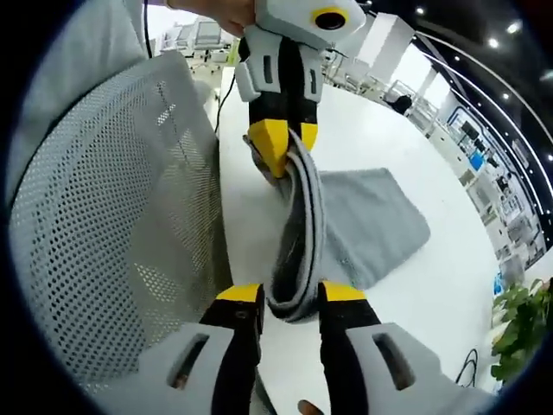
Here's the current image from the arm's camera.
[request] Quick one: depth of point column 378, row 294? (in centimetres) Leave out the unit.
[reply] 19.6
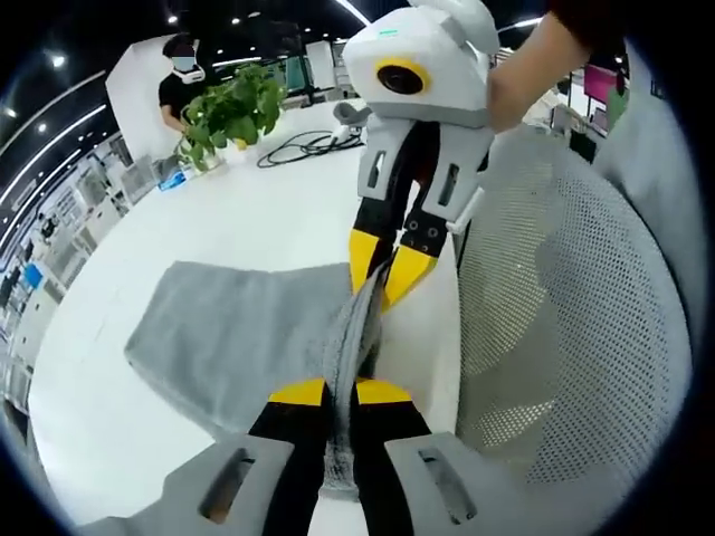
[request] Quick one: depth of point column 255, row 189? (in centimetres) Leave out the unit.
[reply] 46.6
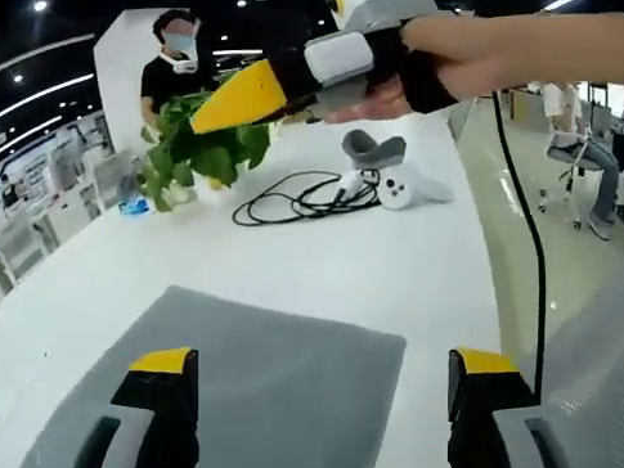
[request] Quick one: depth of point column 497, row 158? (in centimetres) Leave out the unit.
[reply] 275.6
